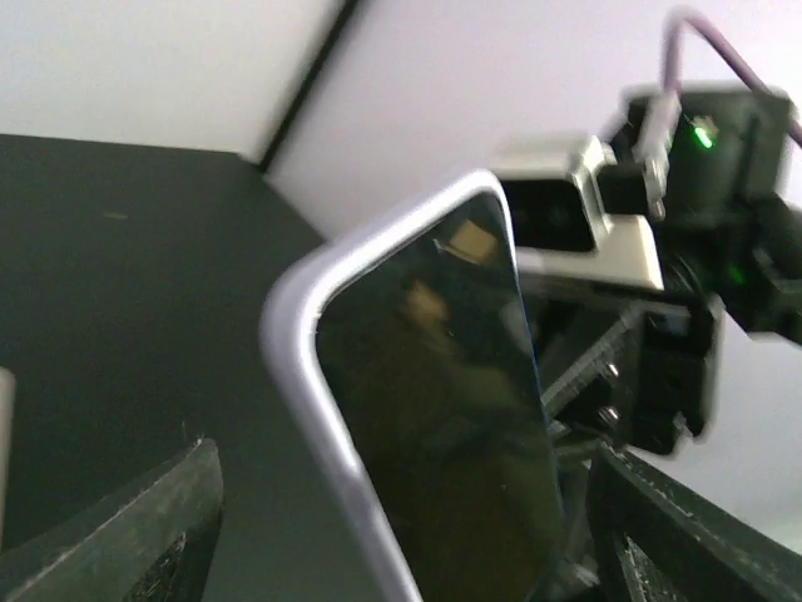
Input: Determine whether the gripper is lined up with the phone near (399, 356) to a tolerance of 0.03 m. True or false?
Output: True
Input: How far does the arm still need to advance before the fingertips are even with the phone near (399, 356)?
Output: Around 0.018 m
